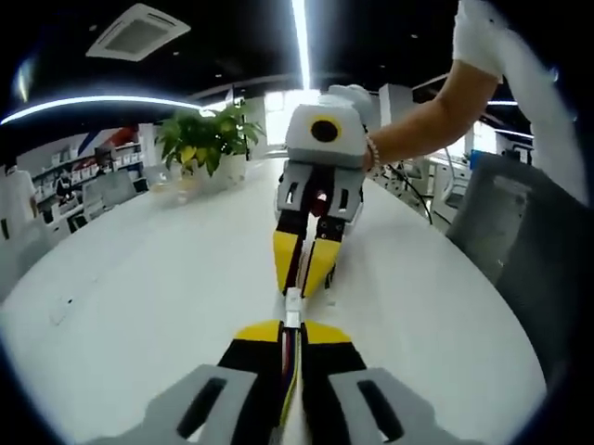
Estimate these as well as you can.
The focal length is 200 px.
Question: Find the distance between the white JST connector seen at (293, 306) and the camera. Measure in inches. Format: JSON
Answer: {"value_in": 4.9}

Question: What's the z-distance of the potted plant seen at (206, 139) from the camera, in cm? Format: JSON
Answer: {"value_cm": 50.7}

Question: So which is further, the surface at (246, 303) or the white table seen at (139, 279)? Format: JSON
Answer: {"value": "white table seen at (139, 279)"}

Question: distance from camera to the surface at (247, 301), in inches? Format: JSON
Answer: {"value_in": 6.9}

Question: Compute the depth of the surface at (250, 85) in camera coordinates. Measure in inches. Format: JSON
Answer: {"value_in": 170.3}

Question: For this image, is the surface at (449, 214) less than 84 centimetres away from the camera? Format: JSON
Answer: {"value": false}

